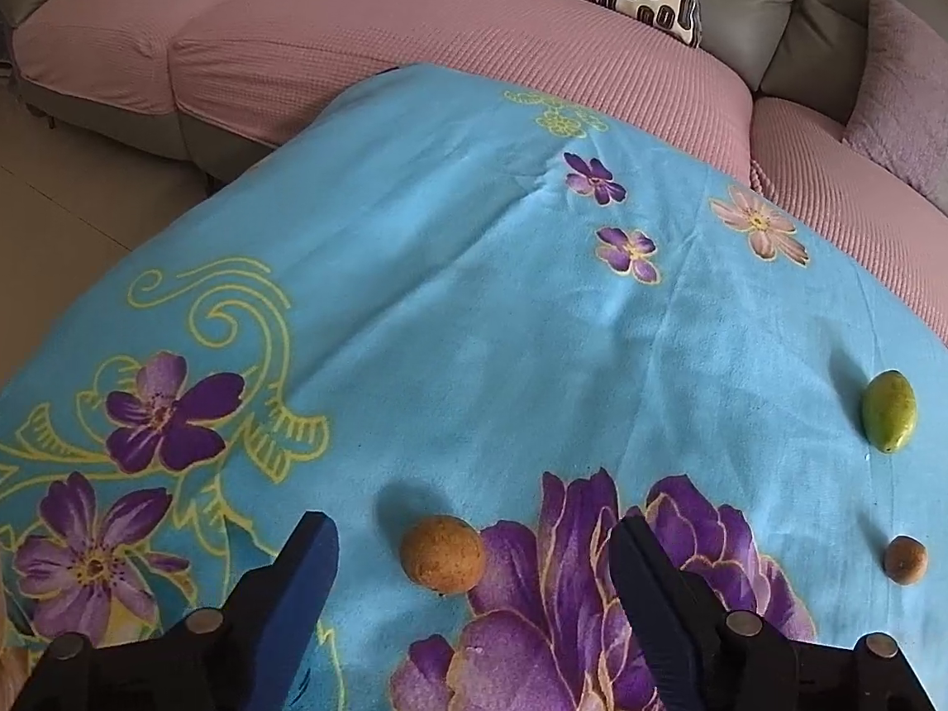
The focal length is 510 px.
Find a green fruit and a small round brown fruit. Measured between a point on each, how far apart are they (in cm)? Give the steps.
Green fruit: pixel (889, 409), depth ≈ 20.9 cm
Small round brown fruit: pixel (444, 559), depth ≈ 13.7 cm
Offset in the image plane ≈ 24.1 cm
Depth offset = 20.9 − 13.7 = 7.2 cm
Straight-line distance = √(offset in the image plane² + depth offset²) = √(24.1² + 7.2²) = 25.2 cm
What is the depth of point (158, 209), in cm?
74.3
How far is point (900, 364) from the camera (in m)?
0.26
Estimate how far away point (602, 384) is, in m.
0.20
